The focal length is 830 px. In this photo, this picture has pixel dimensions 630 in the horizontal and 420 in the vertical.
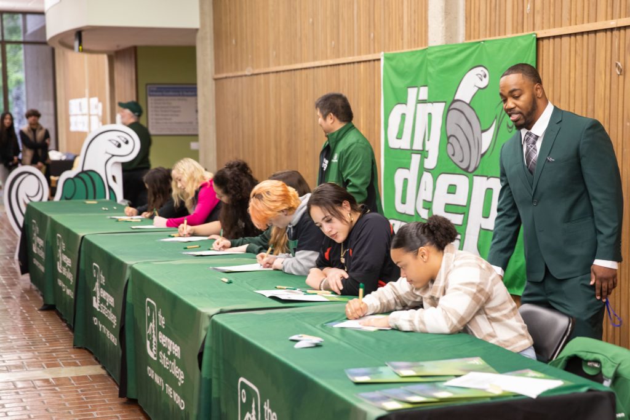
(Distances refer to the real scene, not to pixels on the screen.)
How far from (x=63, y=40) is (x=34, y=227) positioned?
18.5 feet

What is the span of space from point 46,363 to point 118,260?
1238 millimetres

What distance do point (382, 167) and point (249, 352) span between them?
4074 mm

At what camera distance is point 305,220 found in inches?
164

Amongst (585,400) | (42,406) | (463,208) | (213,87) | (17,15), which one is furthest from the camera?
(17,15)

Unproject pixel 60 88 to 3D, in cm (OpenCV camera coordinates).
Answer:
(-681, -324, 2227)

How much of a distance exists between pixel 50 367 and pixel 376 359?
3.41 m

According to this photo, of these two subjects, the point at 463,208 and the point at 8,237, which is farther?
the point at 8,237

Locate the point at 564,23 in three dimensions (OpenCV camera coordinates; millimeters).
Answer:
(1437, -1077, 4793)

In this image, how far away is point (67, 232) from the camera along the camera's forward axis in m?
6.07

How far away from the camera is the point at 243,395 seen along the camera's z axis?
2.92 meters

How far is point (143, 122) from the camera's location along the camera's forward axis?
13.7 m

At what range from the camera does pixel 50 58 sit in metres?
22.4

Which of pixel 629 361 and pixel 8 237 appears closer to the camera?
pixel 629 361

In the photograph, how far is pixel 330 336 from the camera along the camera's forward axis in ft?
9.26

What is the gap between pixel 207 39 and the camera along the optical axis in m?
10.8

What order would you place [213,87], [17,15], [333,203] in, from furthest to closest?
[17,15], [213,87], [333,203]

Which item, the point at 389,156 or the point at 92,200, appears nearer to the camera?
the point at 389,156

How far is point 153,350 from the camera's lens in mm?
4047

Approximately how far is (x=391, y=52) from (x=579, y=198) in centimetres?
342

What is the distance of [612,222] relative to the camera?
10.7ft

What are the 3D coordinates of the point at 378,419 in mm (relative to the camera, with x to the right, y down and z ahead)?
(154, 507, 2018)

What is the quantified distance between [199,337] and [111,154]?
607 centimetres
